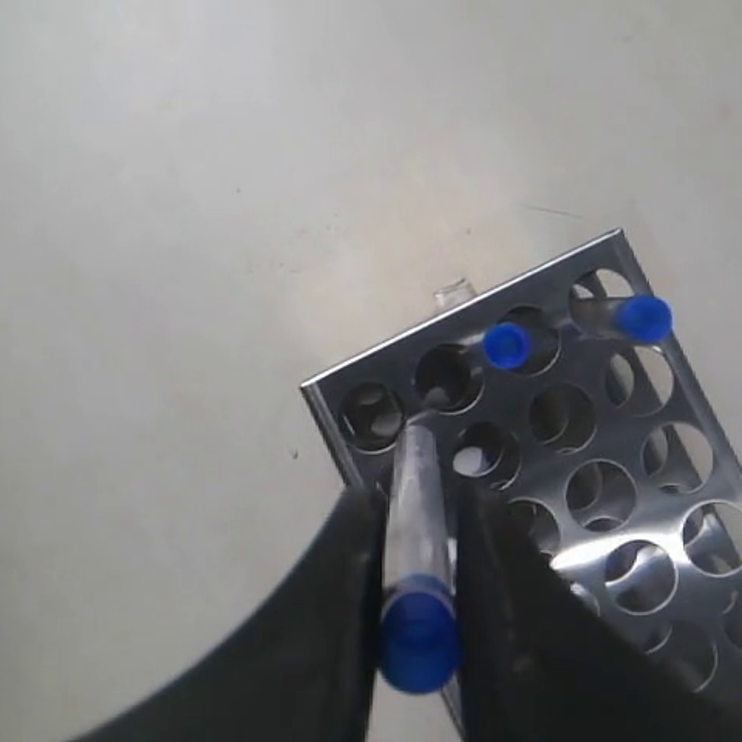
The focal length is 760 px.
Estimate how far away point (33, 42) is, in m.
0.32
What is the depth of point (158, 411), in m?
0.31
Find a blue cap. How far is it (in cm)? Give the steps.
Pixel: (642, 317)
Opposite edges: (612, 319), (671, 319)
Size in the image = 671 − 612 = 59 px
Physical size ≈ 1.5 cm
Depth = focal length × physical size ÷ size in the image = 760 × 1.5 ÷ 59 = 19.3 cm
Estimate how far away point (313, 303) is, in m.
0.31
